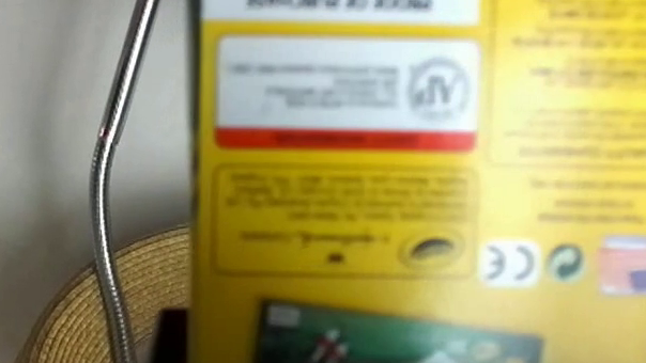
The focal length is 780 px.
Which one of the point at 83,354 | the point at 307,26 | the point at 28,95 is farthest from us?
the point at 28,95

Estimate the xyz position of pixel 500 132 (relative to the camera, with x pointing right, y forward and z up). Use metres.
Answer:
(0.025, 0.120, 0.007)

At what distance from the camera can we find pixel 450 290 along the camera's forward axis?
119 millimetres

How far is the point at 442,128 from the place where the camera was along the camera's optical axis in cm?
11.9

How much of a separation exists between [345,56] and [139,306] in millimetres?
365

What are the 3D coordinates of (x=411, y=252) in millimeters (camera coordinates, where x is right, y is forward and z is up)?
(13, 118, -11)

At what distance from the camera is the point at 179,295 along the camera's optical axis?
1.515 ft

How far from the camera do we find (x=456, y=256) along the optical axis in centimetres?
11.9

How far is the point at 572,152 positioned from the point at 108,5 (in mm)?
442

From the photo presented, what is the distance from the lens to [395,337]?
118mm

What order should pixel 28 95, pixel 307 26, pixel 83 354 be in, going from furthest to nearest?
pixel 28 95, pixel 83 354, pixel 307 26

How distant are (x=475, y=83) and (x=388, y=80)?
1.3 centimetres

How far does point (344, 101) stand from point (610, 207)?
4.2 cm

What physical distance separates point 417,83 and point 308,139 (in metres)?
0.018

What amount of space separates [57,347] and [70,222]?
123 mm

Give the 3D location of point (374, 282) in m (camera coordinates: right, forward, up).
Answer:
(0.007, 0.117, -0.015)

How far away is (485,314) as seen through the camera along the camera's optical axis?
0.394ft

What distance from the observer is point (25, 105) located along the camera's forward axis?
0.497 m

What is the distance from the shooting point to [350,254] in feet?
0.383

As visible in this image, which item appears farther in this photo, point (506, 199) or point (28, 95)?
point (28, 95)

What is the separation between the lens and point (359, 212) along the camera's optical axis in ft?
0.384

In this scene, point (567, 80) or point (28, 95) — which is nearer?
point (567, 80)

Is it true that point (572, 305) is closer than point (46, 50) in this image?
Yes
